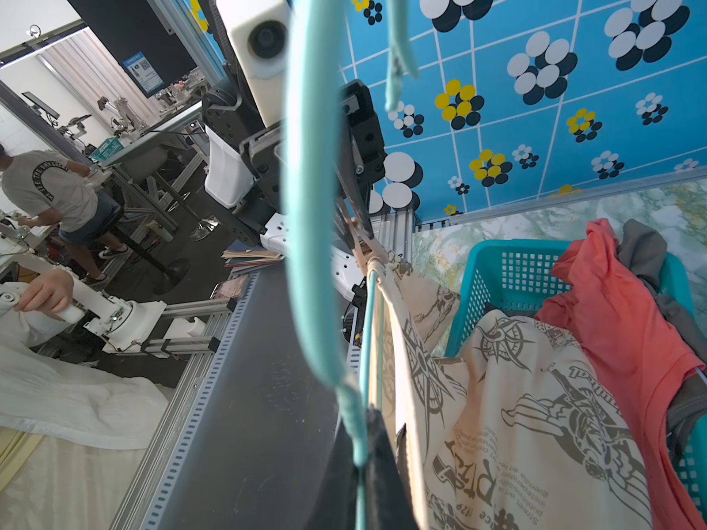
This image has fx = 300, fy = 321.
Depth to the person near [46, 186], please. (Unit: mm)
1759 millimeters.
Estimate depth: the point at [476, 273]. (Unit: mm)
503 millimeters.
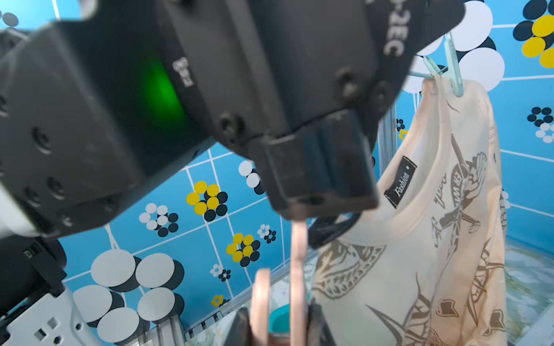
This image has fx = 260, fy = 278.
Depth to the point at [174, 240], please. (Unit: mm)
593 millimeters.
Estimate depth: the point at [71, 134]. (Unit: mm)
66 millimeters.
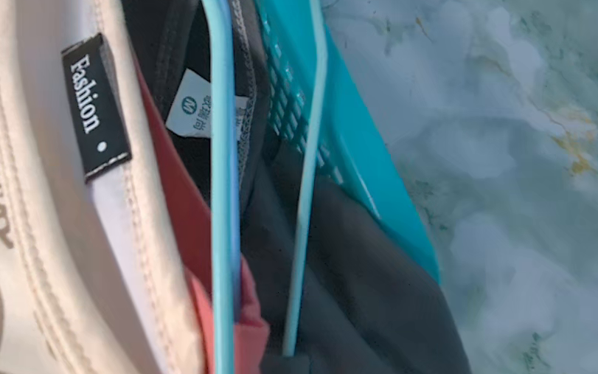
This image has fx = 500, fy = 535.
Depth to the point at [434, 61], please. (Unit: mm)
279 millimeters.
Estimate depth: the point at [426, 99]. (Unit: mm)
277 millimeters.
